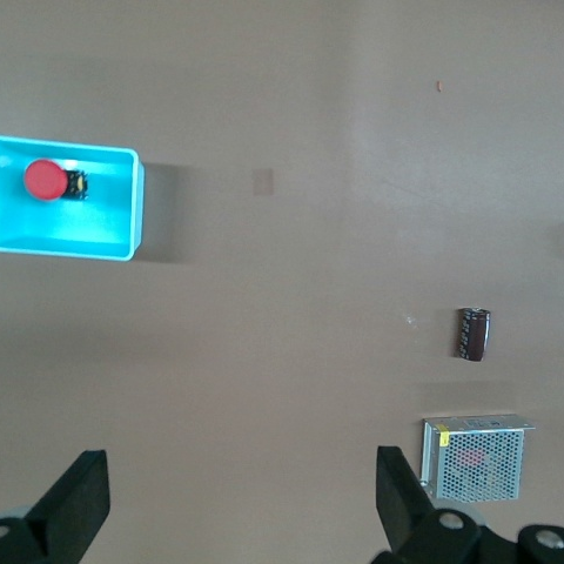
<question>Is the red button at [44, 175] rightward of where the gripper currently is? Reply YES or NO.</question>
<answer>NO</answer>
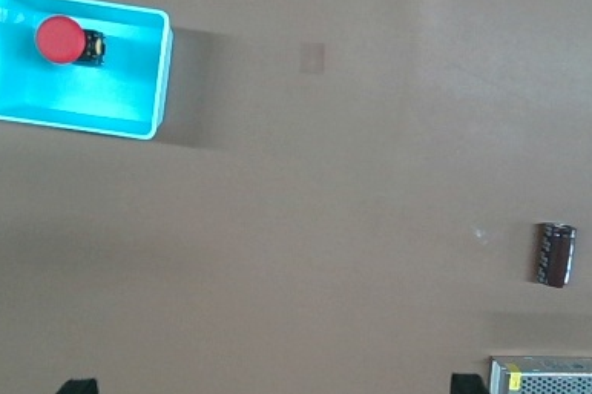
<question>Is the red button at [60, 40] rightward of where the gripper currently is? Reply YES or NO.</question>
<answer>NO</answer>
